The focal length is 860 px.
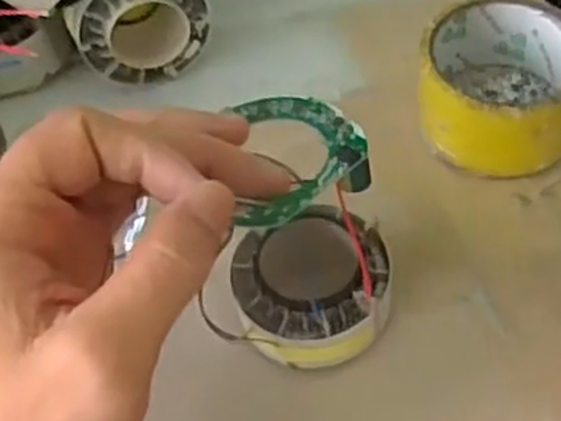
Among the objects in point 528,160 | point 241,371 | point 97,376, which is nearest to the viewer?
point 97,376

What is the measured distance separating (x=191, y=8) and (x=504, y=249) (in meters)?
0.203

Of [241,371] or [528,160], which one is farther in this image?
[528,160]

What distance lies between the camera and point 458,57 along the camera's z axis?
0.459 meters

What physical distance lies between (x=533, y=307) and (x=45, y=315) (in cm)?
21.7

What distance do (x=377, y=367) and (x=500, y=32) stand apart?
0.199m

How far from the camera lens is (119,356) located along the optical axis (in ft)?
0.789

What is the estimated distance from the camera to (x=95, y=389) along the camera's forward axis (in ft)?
0.782

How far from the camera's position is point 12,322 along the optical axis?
0.245 m

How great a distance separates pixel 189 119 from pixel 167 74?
0.177m

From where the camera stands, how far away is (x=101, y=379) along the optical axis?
23.8cm

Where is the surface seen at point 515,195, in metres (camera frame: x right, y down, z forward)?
(0.117, -0.008, 0.415)

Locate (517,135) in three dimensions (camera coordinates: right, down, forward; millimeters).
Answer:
(112, -36, 393)

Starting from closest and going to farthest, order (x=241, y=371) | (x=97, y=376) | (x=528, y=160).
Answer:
(x=97, y=376) → (x=241, y=371) → (x=528, y=160)

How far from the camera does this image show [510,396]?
360 millimetres

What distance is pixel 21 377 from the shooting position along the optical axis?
241 mm

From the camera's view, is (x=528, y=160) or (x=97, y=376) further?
(x=528, y=160)

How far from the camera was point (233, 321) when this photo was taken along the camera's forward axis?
1.185ft

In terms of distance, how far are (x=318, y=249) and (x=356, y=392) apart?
65 millimetres

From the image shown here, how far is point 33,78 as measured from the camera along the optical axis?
1.607ft

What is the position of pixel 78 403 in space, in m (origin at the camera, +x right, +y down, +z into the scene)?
(-0.051, 0.051, 0.240)

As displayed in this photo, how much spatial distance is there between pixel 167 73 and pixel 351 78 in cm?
9.7
